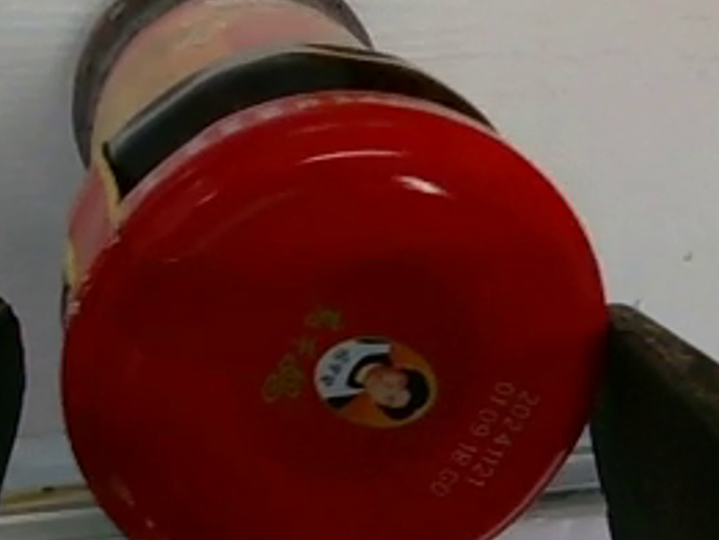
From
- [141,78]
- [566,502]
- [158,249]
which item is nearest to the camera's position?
[158,249]

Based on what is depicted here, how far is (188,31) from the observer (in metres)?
0.18

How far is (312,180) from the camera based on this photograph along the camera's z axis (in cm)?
11.5

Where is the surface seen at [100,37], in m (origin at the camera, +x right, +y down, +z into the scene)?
(-0.053, -0.048, 0.218)

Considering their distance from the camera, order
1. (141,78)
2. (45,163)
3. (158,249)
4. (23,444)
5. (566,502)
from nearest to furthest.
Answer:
(158,249) < (141,78) < (45,163) < (23,444) < (566,502)

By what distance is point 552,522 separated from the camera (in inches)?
12.45

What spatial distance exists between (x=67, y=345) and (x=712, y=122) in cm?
20.8

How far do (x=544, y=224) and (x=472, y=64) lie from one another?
0.461 feet

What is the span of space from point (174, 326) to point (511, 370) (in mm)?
41

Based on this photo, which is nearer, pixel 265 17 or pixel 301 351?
pixel 301 351

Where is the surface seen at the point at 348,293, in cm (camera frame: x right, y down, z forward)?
(-0.1, 0.2, 12.2)

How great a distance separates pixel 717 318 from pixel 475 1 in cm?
11.8

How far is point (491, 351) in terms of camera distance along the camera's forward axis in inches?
5.10

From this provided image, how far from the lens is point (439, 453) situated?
0.13 meters

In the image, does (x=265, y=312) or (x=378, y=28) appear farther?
(x=378, y=28)

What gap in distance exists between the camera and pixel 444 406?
0.13 metres

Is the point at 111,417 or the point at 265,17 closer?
the point at 111,417

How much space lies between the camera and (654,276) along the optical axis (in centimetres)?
29.4

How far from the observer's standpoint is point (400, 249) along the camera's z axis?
0.12 meters

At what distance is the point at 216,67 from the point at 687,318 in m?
0.20

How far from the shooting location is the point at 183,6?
7.79 inches

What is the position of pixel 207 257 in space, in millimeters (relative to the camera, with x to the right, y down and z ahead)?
(-16, -1, 116)

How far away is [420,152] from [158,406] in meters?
0.04
